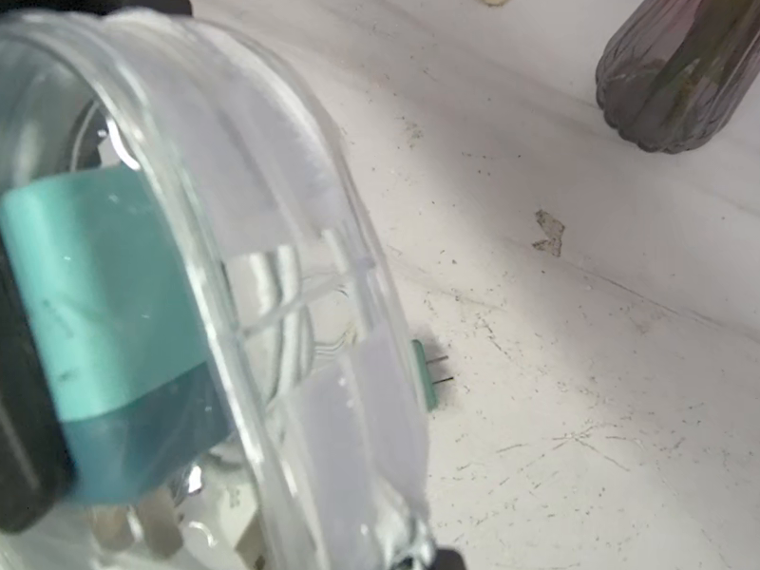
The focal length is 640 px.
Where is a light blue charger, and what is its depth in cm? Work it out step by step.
Position in the image: (104, 311)
Endpoints: (75, 172), (156, 488)
Span in pixels = √((156 − 75)² + (488 − 172)²) = 326 px
Physical span ≈ 4.6 cm
Distance from the camera = focal length × physical span / span in pixels = 640 × 4.6 / 326 = 9.0 cm
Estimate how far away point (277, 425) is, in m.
0.08
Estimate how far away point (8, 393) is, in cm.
8.8
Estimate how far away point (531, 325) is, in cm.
43.6
